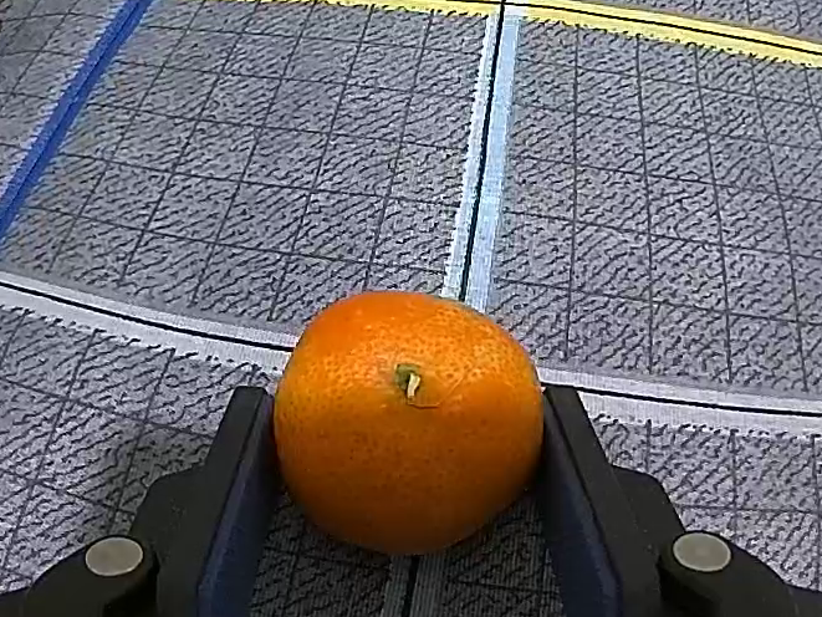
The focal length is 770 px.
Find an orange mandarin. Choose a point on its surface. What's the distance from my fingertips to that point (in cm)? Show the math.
Where the fingertips would meet: pixel (403, 424), depth ≈ 12.9 cm
Orange mandarin: pixel (408, 440), depth ≈ 9.7 cm
Ahead = object depth − fingertip depth = 9.7 − 12.9 = -3.2 cm
Right of the fingertips ≈ 0.0 cm
Down from the fingertips ≈ -0.7 cm
Distance = √(ahead² + right² + down²) = √((-3.2)² + 0.0² + (-0.7)²) = 3.3 cm
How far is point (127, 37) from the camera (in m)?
0.198
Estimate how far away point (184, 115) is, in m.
0.178
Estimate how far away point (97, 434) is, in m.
0.126
